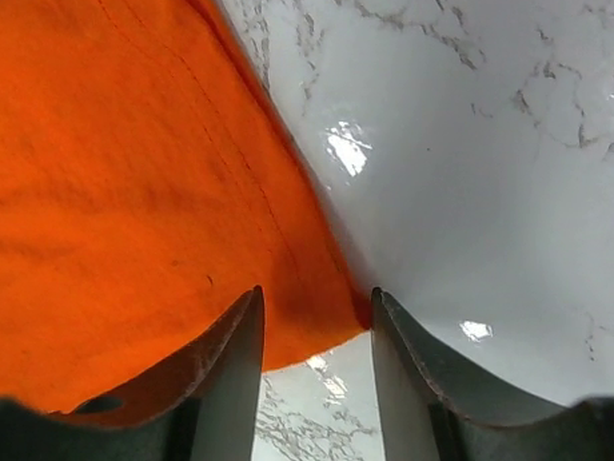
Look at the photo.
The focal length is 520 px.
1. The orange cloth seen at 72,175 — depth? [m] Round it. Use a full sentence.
The orange cloth seen at 72,175 has a depth from the camera of 0.17 m.
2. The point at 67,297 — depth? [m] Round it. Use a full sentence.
The point at 67,297 has a depth from the camera of 0.20 m.
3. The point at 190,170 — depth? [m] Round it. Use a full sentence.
The point at 190,170 has a depth from the camera of 0.16 m.
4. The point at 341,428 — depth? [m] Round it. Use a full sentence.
The point at 341,428 has a depth from the camera of 0.18 m.
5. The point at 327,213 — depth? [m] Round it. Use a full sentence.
The point at 327,213 has a depth from the camera of 0.15 m.
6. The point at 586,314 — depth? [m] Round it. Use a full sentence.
The point at 586,314 has a depth from the camera of 0.13 m.
